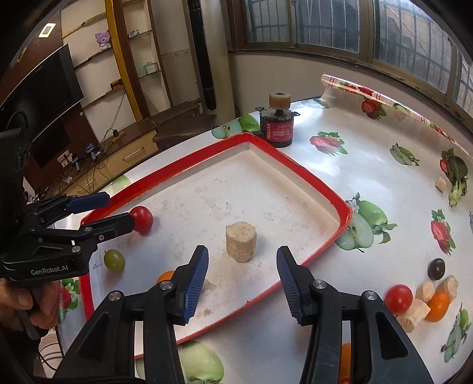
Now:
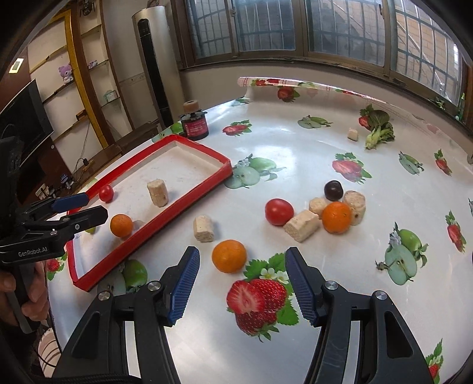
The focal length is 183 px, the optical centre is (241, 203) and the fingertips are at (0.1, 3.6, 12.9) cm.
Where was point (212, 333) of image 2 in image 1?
out of view
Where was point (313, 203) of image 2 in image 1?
[425, 290]
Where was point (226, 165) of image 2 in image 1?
[348, 219]
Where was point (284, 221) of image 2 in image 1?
[401, 312]
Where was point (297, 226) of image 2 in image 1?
[415, 324]
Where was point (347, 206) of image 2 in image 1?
[448, 297]
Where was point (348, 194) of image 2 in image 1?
[449, 281]
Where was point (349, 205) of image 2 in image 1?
[449, 295]
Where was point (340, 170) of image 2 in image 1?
[436, 235]
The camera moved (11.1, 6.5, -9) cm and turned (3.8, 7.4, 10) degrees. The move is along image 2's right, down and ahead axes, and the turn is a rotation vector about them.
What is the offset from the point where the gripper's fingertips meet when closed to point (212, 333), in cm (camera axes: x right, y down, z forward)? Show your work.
In image 1: out of view, so can't triangulate
Depth by eye ≈ 14.0 cm
Right of the camera ≈ -2.7 cm
Down from the camera ≈ 12.4 cm
Offset = (right, down, depth) − fingertips = (-2.7, 12.4, 14.0) − (0.1, 3.6, 12.9) = (-2.8, 8.8, 1.1) cm
Would the fingertips close on that exact spot? no
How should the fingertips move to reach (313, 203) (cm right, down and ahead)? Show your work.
In image 1: (425, 290)
Lens distortion: too large to triangulate
Depth by eye ≈ 20.9 cm
Right of the camera ≈ 8.8 cm
Down from the camera ≈ 0.0 cm
Offset = (right, down, depth) − fingertips = (8.8, 0.0, 20.9) − (0.1, 3.6, 12.9) = (8.7, -3.6, 8.0) cm
Would the fingertips close on that exact spot? no
